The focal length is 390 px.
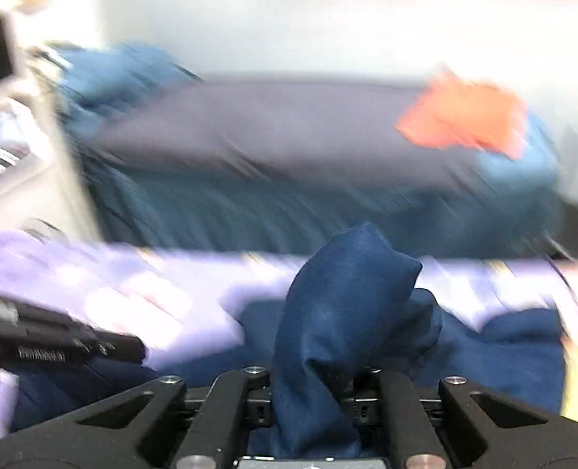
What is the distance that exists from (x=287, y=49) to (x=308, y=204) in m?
0.914

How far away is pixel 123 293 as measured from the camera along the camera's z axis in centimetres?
58.8

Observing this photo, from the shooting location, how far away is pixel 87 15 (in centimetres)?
184.9

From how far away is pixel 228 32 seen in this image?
1685 mm

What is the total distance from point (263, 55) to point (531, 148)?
1.266 metres

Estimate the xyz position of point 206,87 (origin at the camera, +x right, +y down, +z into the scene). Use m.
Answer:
(-0.389, -0.690, 1.709)

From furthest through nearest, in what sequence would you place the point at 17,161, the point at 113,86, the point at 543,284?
the point at 113,86 > the point at 17,161 > the point at 543,284

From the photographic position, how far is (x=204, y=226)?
4.395ft

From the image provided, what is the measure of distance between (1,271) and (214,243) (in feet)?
2.558

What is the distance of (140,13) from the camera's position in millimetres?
1852

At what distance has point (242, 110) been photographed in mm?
1307

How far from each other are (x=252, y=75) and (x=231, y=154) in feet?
2.741

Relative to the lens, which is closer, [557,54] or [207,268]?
[207,268]

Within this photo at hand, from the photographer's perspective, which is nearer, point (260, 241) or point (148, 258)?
point (148, 258)

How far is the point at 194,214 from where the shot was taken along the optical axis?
133.6 cm

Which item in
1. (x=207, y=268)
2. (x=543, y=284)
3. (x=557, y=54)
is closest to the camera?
(x=543, y=284)

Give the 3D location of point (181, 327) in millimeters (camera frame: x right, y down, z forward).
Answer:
(-150, 127, 515)

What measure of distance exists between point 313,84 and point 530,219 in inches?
38.77

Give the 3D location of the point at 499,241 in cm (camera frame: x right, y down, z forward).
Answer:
(55.1, 1.0, 92.3)

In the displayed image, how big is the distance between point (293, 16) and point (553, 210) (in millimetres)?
1263

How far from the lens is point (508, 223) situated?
89.2 cm

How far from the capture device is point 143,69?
5.129ft

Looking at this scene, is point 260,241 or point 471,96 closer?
point 471,96
